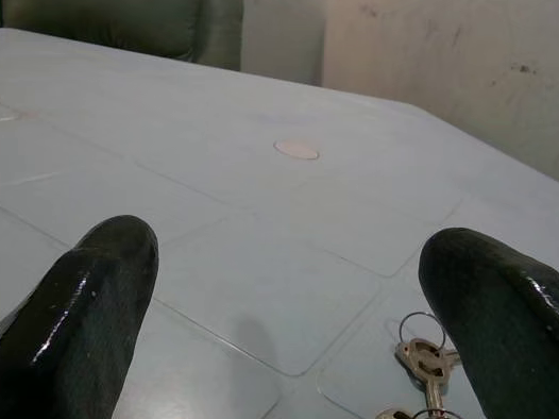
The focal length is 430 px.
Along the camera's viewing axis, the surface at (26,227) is 24.2 cm out.
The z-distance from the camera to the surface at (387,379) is 20.9 cm.
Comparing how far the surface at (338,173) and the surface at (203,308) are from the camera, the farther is the surface at (338,173).
